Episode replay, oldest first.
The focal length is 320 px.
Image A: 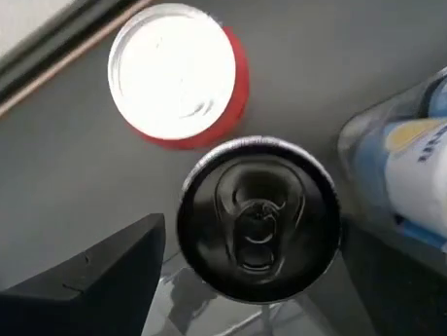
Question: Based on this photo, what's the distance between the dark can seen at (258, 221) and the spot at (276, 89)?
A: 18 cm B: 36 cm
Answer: A

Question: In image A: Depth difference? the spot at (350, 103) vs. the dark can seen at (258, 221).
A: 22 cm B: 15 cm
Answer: B

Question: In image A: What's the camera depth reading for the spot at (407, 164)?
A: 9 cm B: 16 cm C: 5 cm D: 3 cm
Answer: B

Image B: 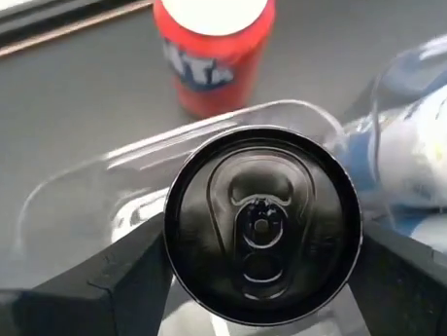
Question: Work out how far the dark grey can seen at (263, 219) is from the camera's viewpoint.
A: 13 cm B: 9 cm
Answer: B

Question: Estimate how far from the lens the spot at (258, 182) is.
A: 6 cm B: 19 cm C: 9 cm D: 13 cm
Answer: C

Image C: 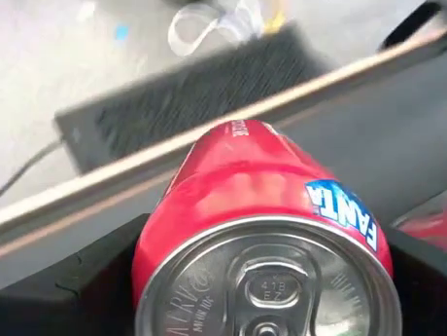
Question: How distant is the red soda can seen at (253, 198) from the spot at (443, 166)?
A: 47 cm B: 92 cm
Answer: A

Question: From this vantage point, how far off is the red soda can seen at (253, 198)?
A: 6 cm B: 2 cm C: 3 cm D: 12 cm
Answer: A

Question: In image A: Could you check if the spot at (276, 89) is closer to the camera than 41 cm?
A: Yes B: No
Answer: A

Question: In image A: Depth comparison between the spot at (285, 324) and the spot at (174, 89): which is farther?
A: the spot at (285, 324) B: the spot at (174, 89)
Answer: A

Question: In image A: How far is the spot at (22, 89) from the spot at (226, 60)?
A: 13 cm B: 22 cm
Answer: B

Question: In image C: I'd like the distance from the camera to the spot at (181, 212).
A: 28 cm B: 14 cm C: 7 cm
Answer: C

